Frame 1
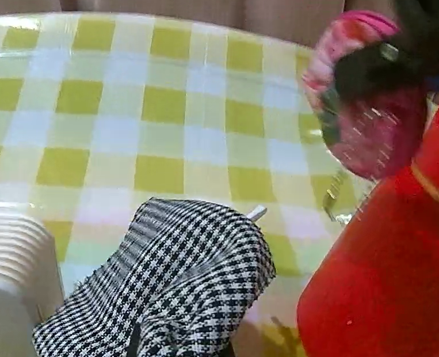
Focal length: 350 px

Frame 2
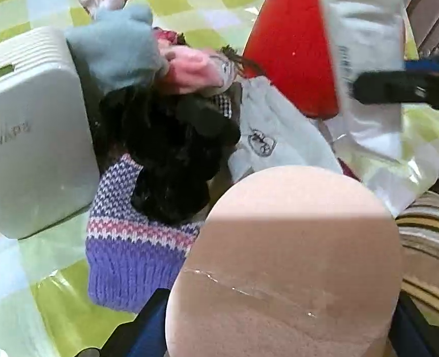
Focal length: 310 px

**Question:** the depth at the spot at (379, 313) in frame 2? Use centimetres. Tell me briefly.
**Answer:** The spot at (379, 313) in frame 2 sits about 8.5 centimeters away.

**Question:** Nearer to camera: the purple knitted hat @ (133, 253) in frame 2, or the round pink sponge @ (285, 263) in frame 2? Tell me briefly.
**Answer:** The round pink sponge.

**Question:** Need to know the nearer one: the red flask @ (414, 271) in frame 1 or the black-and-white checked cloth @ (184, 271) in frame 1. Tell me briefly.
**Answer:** The black-and-white checked cloth is in front.

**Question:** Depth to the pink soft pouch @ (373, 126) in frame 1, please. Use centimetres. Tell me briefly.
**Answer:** I'd estimate 12.4 centimeters.

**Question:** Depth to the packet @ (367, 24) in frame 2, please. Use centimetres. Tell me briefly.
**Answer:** 13.2 centimeters.

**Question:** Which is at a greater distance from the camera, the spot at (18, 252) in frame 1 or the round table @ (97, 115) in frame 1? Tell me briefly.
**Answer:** The round table @ (97, 115) in frame 1 is the more distant one.

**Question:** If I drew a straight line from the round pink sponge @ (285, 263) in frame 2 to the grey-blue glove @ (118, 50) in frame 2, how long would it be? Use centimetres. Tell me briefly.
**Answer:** Roughly 15.2 centimeters in a straight line.

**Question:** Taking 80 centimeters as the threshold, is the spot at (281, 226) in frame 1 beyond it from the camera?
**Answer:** No.

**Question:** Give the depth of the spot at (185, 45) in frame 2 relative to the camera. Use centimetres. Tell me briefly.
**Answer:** It's 33.9 centimeters away.

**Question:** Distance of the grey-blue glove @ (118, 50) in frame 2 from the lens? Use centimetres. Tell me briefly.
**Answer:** Maybe 17.0 centimeters.

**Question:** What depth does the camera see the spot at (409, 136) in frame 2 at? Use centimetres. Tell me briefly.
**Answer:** The camera is 33.9 centimeters from the spot at (409, 136) in frame 2.

